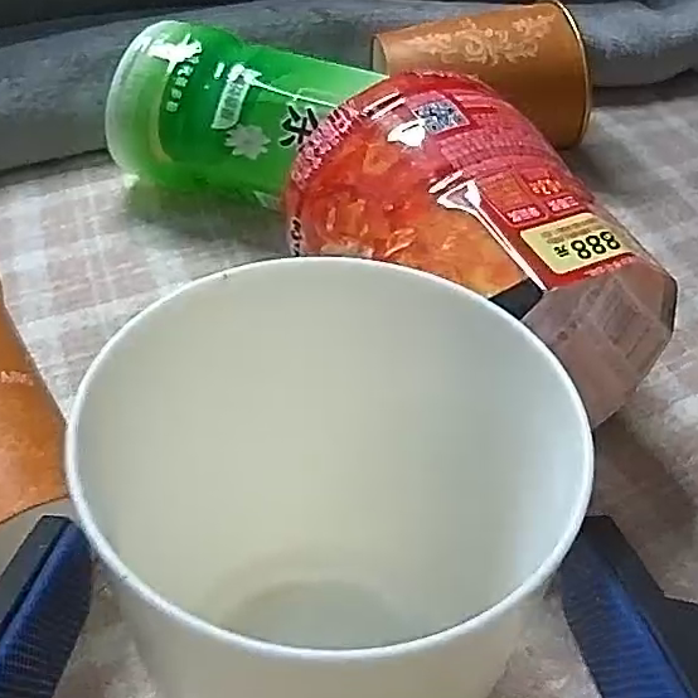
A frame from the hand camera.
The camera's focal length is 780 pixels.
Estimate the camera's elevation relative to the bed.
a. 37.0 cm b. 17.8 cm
b
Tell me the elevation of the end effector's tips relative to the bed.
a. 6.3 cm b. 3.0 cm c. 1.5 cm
a
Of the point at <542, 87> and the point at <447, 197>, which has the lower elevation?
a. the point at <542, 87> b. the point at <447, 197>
a
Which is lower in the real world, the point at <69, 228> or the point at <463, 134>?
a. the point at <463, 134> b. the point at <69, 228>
b
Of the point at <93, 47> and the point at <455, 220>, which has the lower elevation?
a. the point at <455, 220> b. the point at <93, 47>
b
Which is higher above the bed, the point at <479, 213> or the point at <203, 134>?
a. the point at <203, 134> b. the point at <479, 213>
b
